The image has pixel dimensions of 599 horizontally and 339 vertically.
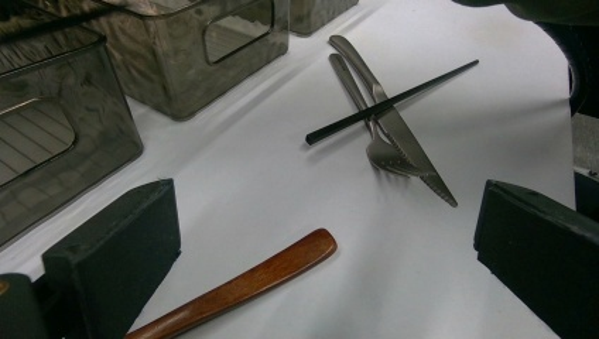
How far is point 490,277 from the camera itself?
0.533ft

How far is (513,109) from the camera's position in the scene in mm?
269

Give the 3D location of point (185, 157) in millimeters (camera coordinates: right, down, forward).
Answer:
(-77, -8, 207)

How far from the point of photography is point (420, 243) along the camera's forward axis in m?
0.17

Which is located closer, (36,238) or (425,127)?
(36,238)

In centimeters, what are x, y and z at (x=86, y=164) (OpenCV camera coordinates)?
(-12.2, -0.3, 17.4)

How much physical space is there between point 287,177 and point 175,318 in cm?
10.1

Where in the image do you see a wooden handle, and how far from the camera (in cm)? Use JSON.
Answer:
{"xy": [243, 287], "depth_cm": 14.6}

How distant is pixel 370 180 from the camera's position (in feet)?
0.67

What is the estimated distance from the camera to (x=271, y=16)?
0.26 metres

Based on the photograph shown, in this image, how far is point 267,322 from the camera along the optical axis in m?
0.14

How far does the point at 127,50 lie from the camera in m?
0.20

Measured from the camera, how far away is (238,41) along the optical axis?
31.0cm

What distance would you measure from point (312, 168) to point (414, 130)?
0.09 m

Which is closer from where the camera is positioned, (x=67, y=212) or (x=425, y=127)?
(x=67, y=212)

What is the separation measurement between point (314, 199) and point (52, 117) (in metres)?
0.20

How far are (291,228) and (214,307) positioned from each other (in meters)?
0.06

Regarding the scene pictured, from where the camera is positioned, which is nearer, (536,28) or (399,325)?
(399,325)
